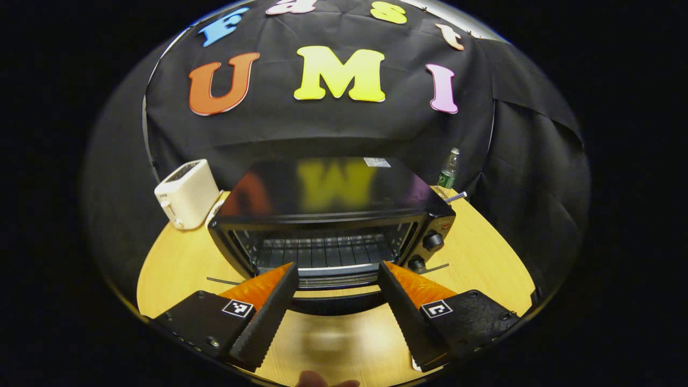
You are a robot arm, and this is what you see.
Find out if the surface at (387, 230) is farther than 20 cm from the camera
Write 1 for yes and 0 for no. 1
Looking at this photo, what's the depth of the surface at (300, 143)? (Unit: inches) 21.7 in from the camera.
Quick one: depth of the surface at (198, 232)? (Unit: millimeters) Close to 326 mm.
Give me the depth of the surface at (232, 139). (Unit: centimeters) The depth is 48.4 cm.
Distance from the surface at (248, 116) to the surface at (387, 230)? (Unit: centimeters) About 57.9 cm apart.
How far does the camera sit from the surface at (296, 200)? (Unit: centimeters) Roughly 18.6 cm.
